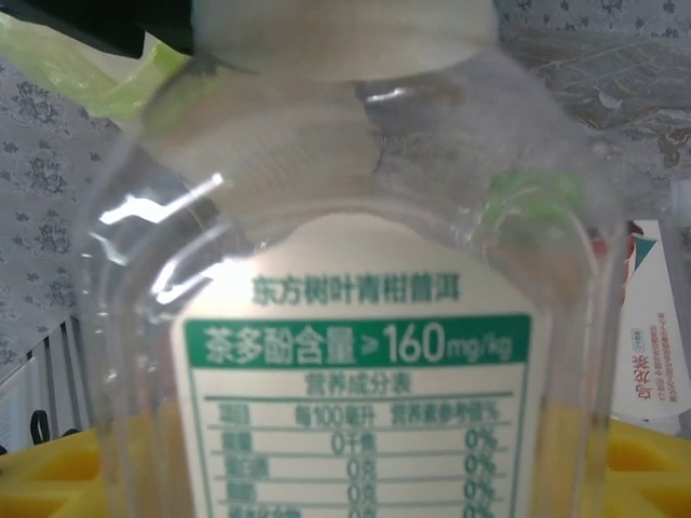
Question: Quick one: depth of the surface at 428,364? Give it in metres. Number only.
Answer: 0.054

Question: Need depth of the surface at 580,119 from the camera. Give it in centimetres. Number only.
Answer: 41.5

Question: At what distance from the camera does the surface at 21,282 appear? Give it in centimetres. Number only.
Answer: 55.8

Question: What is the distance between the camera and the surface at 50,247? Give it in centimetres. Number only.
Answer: 55.9

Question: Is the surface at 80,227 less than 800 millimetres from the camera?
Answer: yes

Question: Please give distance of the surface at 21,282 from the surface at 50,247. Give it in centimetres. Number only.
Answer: 6.0

